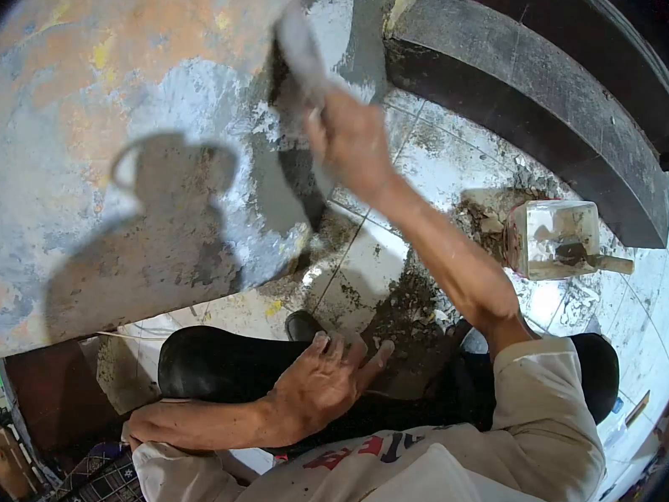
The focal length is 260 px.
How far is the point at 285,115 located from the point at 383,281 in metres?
0.439

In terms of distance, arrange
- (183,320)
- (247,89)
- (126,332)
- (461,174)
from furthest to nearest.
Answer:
(126,332), (183,320), (461,174), (247,89)

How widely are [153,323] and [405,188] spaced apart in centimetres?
102.8

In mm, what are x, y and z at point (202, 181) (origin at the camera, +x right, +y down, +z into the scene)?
(-131, -71, 228)

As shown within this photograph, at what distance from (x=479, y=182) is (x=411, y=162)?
180mm

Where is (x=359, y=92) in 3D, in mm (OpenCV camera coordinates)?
(55, -330, 467)

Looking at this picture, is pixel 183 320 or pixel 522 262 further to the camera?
pixel 183 320

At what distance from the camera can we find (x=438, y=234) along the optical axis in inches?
10.75

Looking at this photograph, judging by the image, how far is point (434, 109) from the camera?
1.867 ft

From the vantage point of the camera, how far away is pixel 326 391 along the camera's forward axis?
240mm

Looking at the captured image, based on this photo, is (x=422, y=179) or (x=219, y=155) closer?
(x=219, y=155)

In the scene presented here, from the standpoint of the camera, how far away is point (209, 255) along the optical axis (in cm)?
30.4

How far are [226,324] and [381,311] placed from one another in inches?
17.96

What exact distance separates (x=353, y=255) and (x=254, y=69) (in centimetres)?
48.3

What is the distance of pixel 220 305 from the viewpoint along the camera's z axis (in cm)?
72.8

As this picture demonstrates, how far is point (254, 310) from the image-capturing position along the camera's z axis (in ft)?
2.277

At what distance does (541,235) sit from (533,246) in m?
0.061

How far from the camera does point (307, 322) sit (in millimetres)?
641

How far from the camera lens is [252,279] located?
451 millimetres

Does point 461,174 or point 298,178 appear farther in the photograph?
point 461,174

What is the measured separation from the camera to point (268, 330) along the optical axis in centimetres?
68.6

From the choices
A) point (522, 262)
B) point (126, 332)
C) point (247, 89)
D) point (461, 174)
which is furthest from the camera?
point (126, 332)

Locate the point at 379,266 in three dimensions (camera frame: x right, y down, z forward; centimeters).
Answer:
(10.8, 3.7, 61.4)
